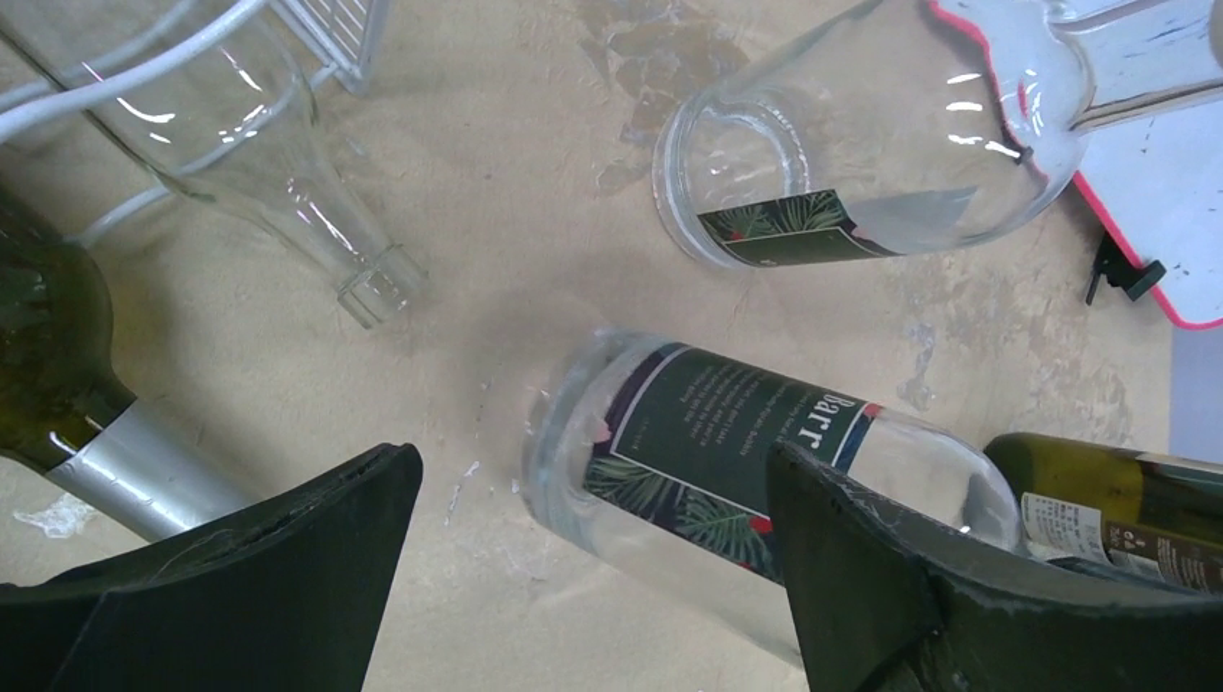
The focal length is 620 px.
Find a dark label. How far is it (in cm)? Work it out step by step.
Location: (703, 411)
Edge pixels: (683, 537), (761, 370)
Size in the image = √((761 - 683)² + (537 - 370)²) = 184 px
Actual size ≈ 6.7 cm
Distance = focal length × actual size / size in the image = 620 × 6.7 / 184 = 22.6 cm
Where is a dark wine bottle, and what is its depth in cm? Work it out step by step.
Location: (1122, 505)
Edge pixels: (1097, 560), (1116, 448)
Size in the image = √((1116 - 1097)² + (560 - 448)²) = 114 px
Actual size ≈ 6.9 cm
Distance = focal length × actual size / size in the image = 620 × 6.9 / 114 = 37.5 cm
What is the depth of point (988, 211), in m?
0.205
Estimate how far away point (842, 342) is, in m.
0.369
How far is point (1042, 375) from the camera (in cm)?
46.8
